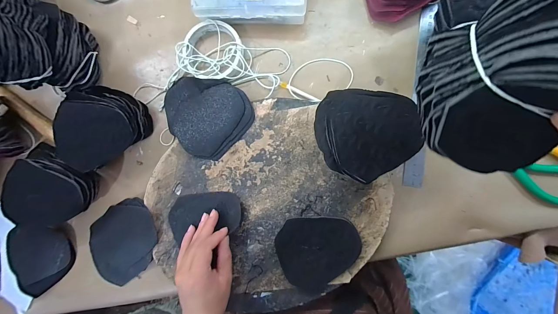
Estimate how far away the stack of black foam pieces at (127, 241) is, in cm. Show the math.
Opposite edges: (123, 199), (123, 285)
Real size ≈ 13.0 cm
Apparent size = 285 − 199 = 86 px
Focal length ≈ 250 px
Depth = focal length × real size ÷ apparent size = 250 × 13.0 ÷ 86 = 37.8 cm
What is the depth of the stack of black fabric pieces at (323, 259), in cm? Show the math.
Opposite edges: (275, 249), (361, 249)
Real size ≈ 11.7 cm
Apparent size = 361 − 275 = 86 px
Depth = focal length × real size ÷ apparent size = 250 × 11.7 ÷ 86 = 34.0 cm
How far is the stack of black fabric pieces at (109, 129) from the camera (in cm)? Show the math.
Opposite edges: (52, 129), (153, 129)
Real size ≈ 15.0 cm
Apparent size = 153 − 52 = 101 px
Depth = focal length × real size ÷ apparent size = 250 × 15.0 ÷ 101 = 37.1 cm
